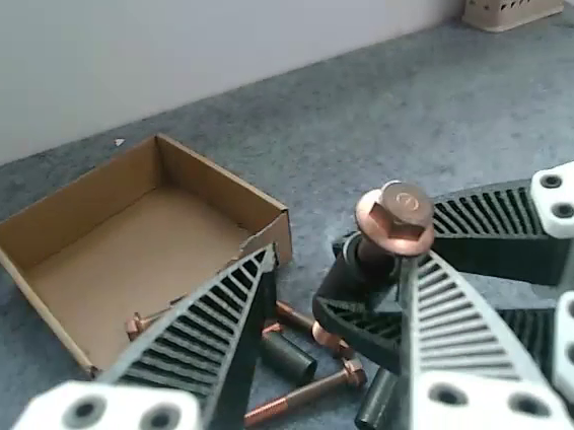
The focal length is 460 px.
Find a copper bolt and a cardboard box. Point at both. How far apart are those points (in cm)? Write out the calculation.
Copper bolt: pixel (350, 376), depth: about 25.5 cm
Cardboard box: pixel (127, 239), depth: about 33.5 cm
Gap in the image plane: about 16.8 cm
Depth gap = 33.5 - 25.5 = 8.0 cm
Distance = sqrt(gap in the image plane^2 + depth gap^2) = sqrt(16.8^2 + 8.0^2) = 18.6 cm
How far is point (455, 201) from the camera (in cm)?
12.8
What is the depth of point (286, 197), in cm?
35.9
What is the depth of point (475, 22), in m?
0.57
